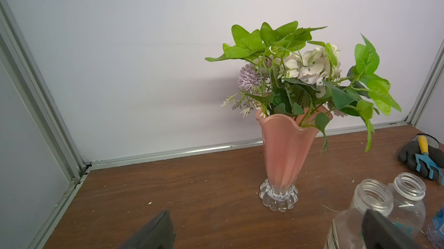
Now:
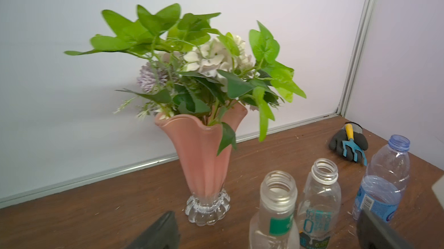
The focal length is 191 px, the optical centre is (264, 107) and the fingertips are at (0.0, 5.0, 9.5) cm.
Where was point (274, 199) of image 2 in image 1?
[370, 205]
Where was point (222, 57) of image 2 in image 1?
[322, 66]
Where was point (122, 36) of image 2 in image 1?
[240, 45]
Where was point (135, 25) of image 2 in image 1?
[251, 36]
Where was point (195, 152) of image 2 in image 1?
[282, 147]
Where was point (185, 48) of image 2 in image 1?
[286, 55]
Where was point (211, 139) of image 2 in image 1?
[300, 139]
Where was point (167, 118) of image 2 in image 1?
[264, 115]
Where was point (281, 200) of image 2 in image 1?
[377, 208]
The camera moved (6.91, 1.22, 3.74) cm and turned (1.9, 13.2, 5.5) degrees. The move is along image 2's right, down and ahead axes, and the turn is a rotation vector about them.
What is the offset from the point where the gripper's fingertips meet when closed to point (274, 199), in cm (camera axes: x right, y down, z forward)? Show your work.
Match in image 1: (370, 205)
Lens distortion: small
With the camera's turn undone = (370, 205) rotated by (-1.9, -13.2, -5.5) degrees = (327, 195)
Disparity in x = 327 - 274 = 53 px
Pixels from centre = 327 - 264 = 63 px
Depth = (focal length · move right - pixels from centre · move ahead) / disparity = (191 · 6.91 - 63 · 3.74) / 53 = (1319.81 - 235.62) / 53 = 1084.19 / 53 = 20.5 cm
Right of the camera ≈ 1.1 cm
Down from the camera ≈ 9.2 cm
From the fingertips = (right, down, depth) - fingertips = (1.1, 9.2, 20.5) - (0.0, 5.0, 9.5) = (1.1, 4.2, 11.0) cm
Between the fingers? no
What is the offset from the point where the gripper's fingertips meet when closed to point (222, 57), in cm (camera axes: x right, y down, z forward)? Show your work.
Match in image 1: (322, 66)
Lens distortion: small
With the camera's turn undone = (322, 66) rotated by (-1.9, -13.2, -5.5) degrees = (273, 71)
Disparity in x = 273 - 222 = 51 px
Pixels from centre = 273 - 264 = 9 px
Depth = (focal length · move right - pixels from centre · move ahead) / disparity = (191 · 6.91 - 9 · 3.74) / 51 = (1319.81 - 33.66) / 51 = 1286.15 / 51 = 25.2 cm
Right of the camera ≈ -5.5 cm
Down from the camera ≈ -6.2 cm
From the fingertips = (right, down, depth) - fingertips = (-5.5, -6.2, 25.2) - (0.0, 5.0, 9.5) = (-5.5, -11.2, 15.7) cm
Between the fingers? no
